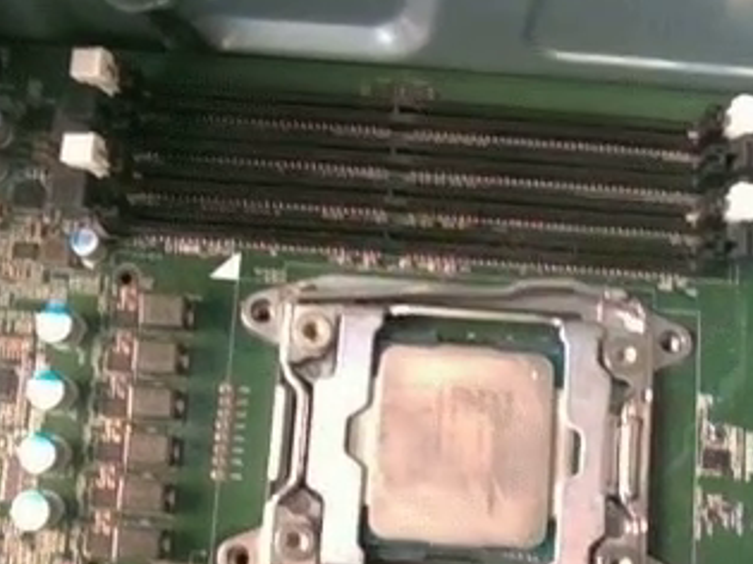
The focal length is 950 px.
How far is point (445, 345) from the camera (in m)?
0.21
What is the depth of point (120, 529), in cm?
20.3
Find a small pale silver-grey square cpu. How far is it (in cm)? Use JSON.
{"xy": [455, 450], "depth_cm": 20.5}
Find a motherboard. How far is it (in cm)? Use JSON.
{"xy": [311, 405], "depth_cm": 21.0}
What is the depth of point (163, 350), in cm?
20.9
